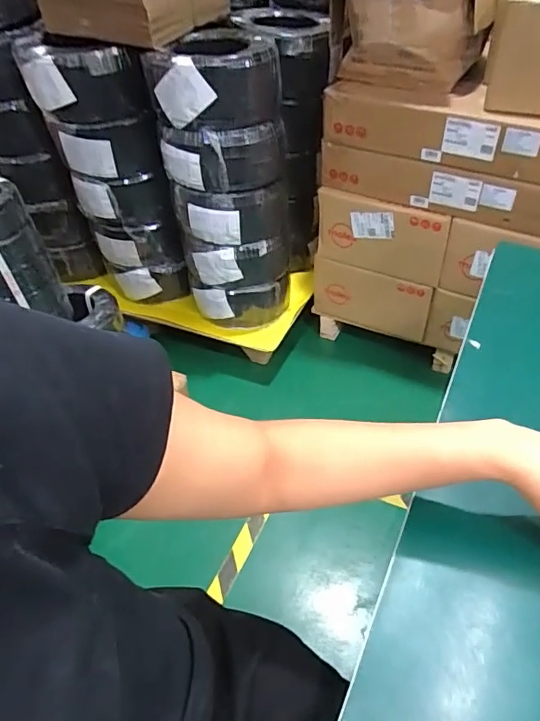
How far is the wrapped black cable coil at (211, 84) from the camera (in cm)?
128.9
